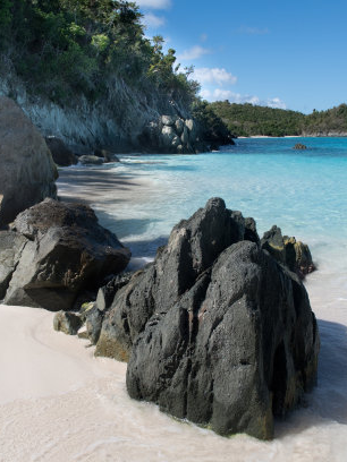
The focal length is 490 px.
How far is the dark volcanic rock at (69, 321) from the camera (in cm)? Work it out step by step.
Edge pixels: (52, 322), (82, 322)
Actual size ≈ 32.4 cm
Apparent size = 82 - 52 = 30 px
Distance from the camera = focal length · actual size / apparent size = 490 · 32.4 / 30 = 529.2 cm
